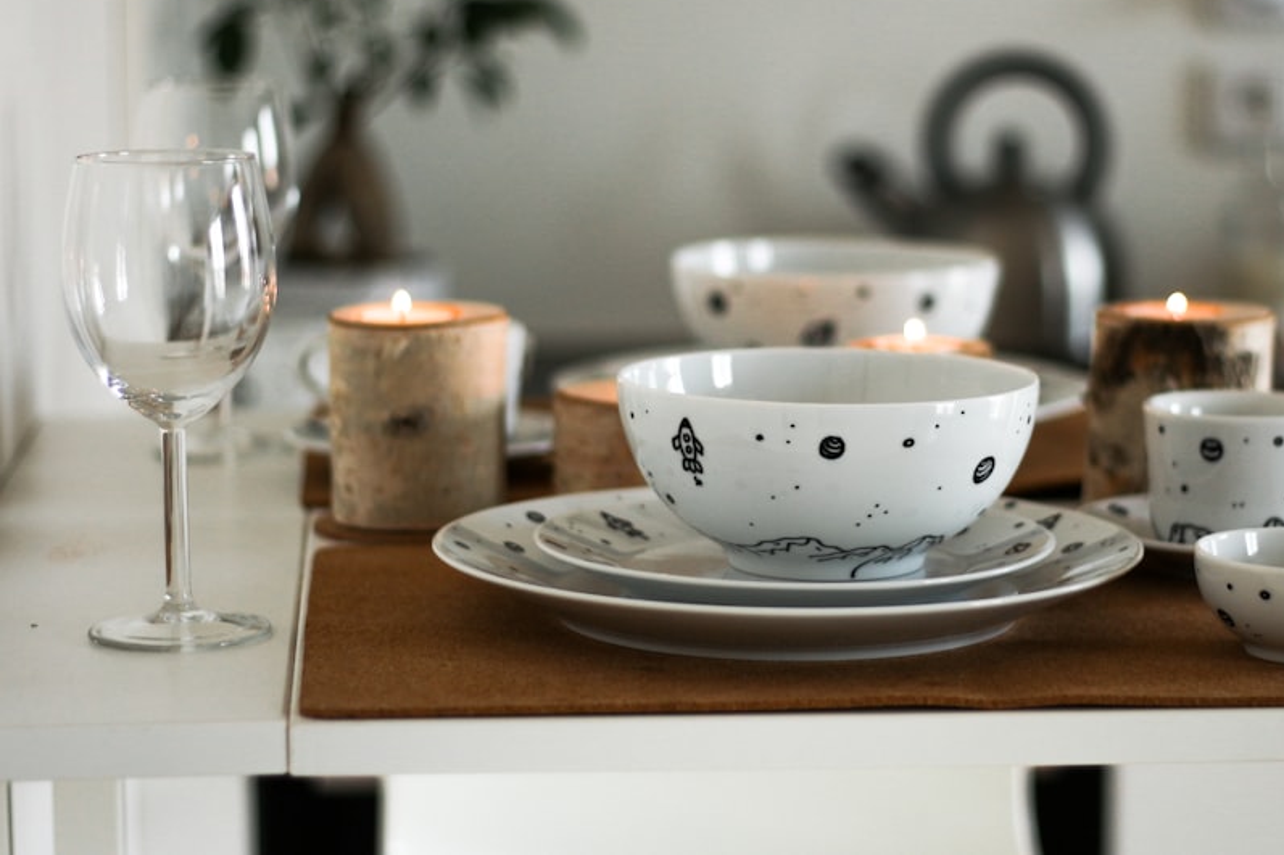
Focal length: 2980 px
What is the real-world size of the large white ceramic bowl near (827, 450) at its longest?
Approx. 5.5 inches

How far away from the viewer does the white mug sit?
Approx. 45.7 inches

